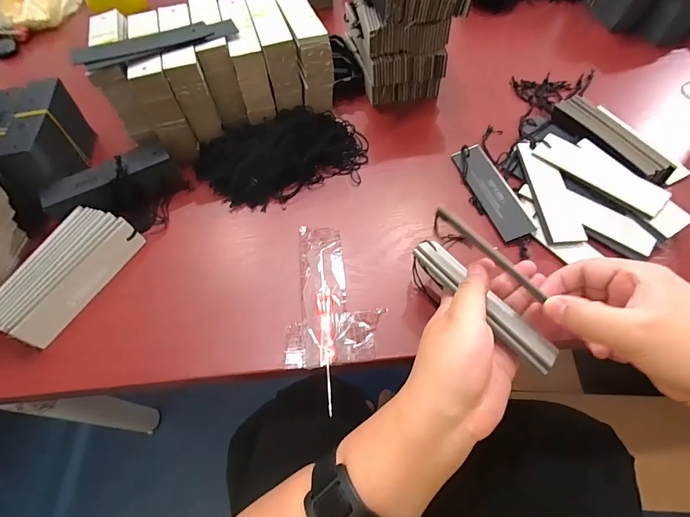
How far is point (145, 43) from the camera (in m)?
0.35
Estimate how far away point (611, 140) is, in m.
0.38
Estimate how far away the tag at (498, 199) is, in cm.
37.8
